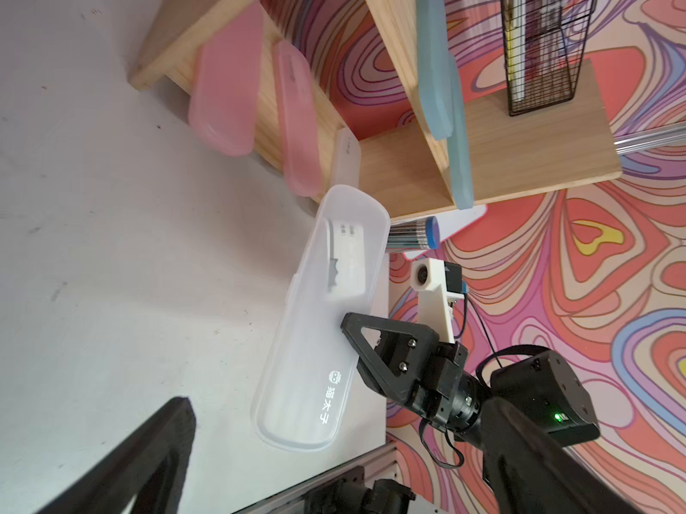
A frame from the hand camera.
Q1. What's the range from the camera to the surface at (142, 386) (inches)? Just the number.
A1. 11.8

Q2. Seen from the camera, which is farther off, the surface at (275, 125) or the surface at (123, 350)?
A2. surface at (275, 125)

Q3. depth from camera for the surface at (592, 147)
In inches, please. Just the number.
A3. 15.6

